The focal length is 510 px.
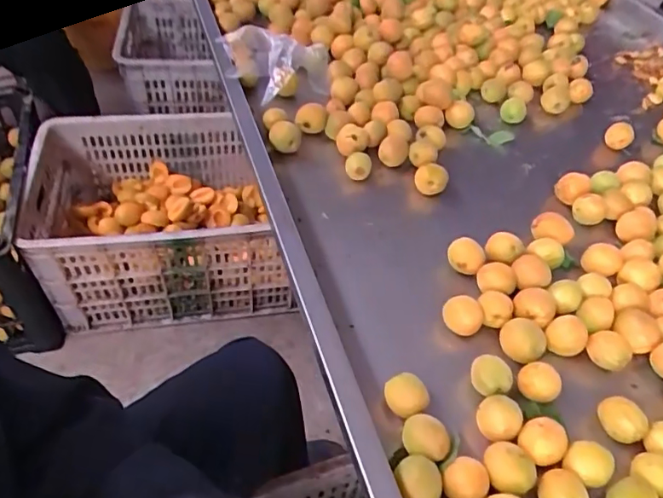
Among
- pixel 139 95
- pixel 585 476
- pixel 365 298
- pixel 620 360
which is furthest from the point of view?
pixel 139 95

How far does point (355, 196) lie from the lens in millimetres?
766

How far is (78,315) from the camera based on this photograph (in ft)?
3.137

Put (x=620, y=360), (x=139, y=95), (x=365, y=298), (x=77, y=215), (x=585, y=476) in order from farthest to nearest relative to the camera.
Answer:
(x=139, y=95), (x=77, y=215), (x=365, y=298), (x=620, y=360), (x=585, y=476)

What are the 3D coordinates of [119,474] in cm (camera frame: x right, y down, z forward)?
(-13.6, 14.4, 32.8)

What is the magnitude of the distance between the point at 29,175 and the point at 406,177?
66.4 centimetres

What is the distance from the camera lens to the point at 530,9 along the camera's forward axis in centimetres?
117.6

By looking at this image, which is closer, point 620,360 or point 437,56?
point 620,360

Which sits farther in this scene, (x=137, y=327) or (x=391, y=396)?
(x=137, y=327)

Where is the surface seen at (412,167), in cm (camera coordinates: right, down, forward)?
(13.0, -13.1, 82.7)

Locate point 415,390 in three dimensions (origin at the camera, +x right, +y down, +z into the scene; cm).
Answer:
(8.5, 14.3, 52.0)

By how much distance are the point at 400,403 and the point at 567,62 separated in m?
0.829

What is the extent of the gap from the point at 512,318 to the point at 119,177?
2.817 feet

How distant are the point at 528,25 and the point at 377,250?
2.503 ft

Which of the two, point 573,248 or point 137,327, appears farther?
point 137,327

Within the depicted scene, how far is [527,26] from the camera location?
1150mm

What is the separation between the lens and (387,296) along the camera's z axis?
69.5 centimetres

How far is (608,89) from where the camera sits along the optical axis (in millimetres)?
1037

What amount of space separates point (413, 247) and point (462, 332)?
167mm

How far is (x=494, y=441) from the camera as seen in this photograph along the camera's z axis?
0.512 meters

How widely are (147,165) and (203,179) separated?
141 millimetres

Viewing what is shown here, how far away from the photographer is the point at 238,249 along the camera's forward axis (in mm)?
928

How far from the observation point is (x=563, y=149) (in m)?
0.905
